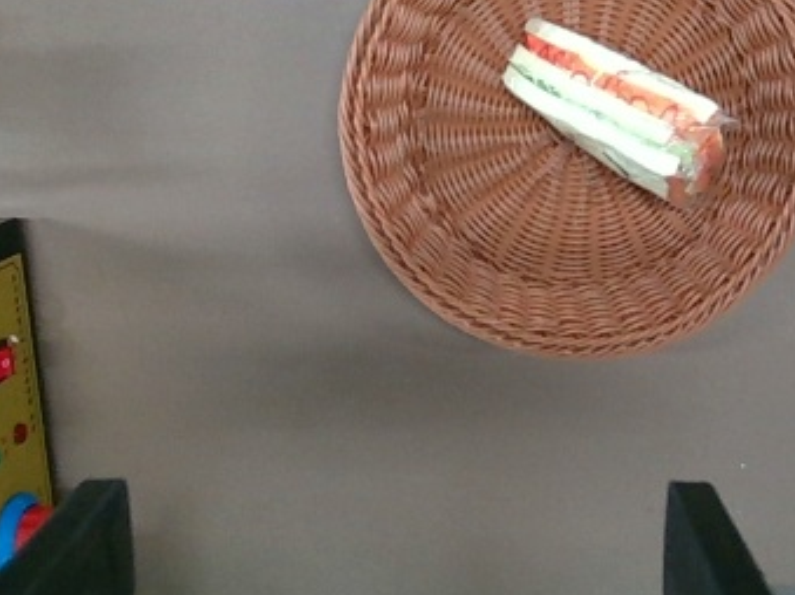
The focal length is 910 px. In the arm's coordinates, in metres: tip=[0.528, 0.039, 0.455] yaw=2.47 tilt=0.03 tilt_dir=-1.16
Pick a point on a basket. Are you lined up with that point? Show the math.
Basket: at (442, 195)
Where the gripper would land: (470, 182)
Offset right in the image ≈ -0.019 m
Offset up in the image ≈ -0.009 m
Image right, in the arm's axes = (cos(yaw), sin(yaw)) = (cos(2.47), sin(2.47)) = (-0.783, 0.622)
Image up, in the arm's axes = (-sin(yaw), cos(yaw)) = (-0.622, -0.783)
Move = offset right · image right + offset up · image up = -0.019 · (-0.783, 0.622) + (-0.009) · (-0.622, -0.783) = (0.020, -0.005) m
New position = tip + move = (0.528, 0.039) + (0.020, -0.005) = (0.548, 0.034) m
Distance to move = √(0.020² + (-0.005)²) = 0.021 m
Lined up (within 0.02 m)? 0.021 ≥ 0.02, so no
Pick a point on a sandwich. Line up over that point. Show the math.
Sandwich: at (620, 108)
Where the gripper would land: (470, 182)
Offset right in the image ≈ 0.090 m
Offset up in the image ≈ 0.051 m
Image right, in the arm's axes = (cos(yaw), sin(yaw)) = (cos(2.47), sin(2.47)) = (-0.783, 0.622)
Image up, in the arm's axes = (-sin(yaw), cos(yaw)) = (-0.622, -0.783)
Move = offset right · image right + offset up · image up = 0.090 · (-0.783, 0.622) + 0.051 · (-0.622, -0.783) = (-0.102, 0.016) m
New position = tip + move = (0.528, 0.039) + (-0.102, 0.016) = (0.426, 0.055) m
Distance to move = √((-0.102)² + 0.016²) = 0.103 m
Lined up before the move (within 0.02 m)? 0.103 ≥ 0.02, so no
